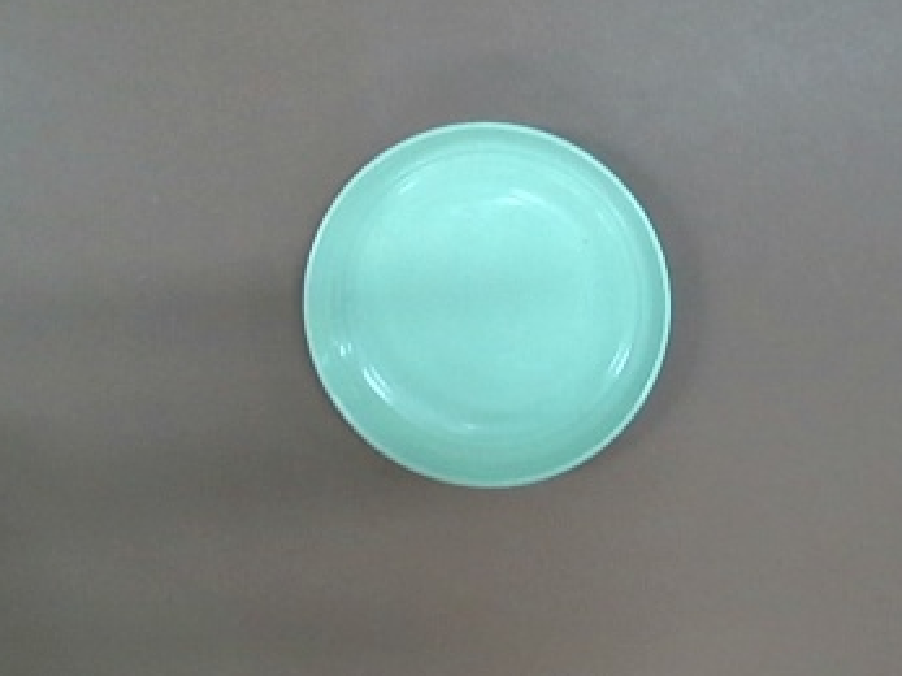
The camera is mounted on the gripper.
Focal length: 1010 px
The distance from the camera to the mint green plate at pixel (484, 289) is 56 cm.
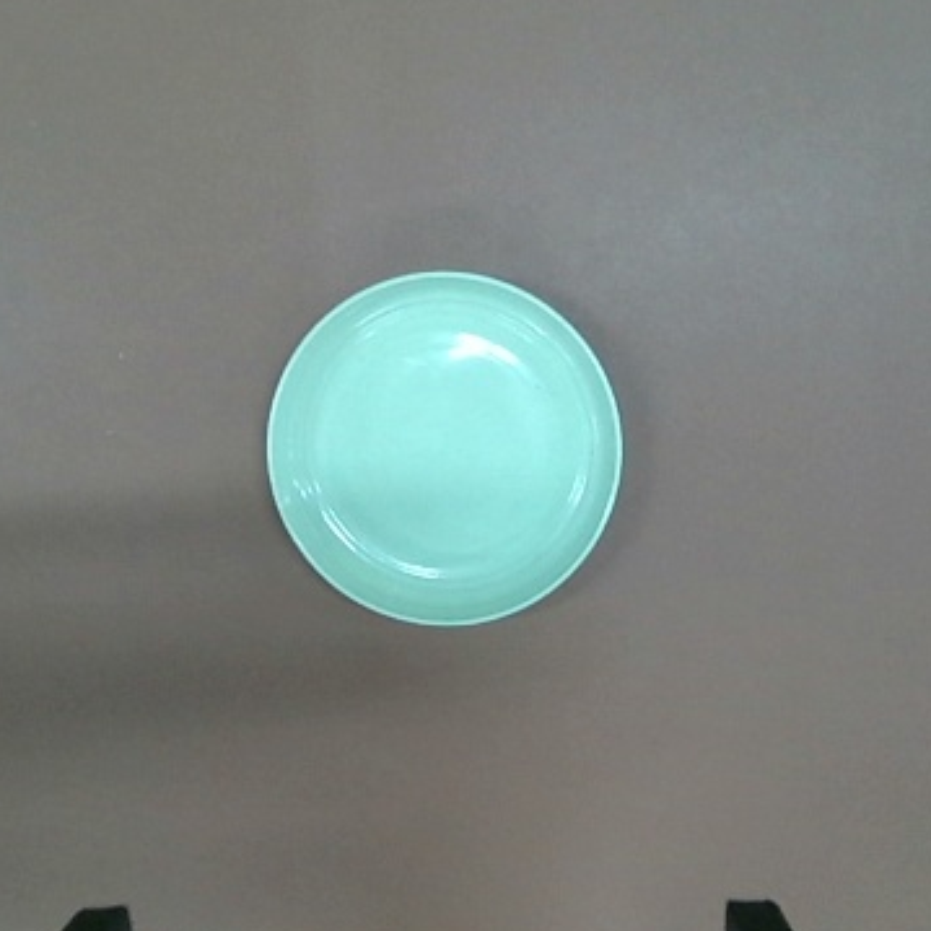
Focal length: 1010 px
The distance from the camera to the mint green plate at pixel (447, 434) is 58 cm.
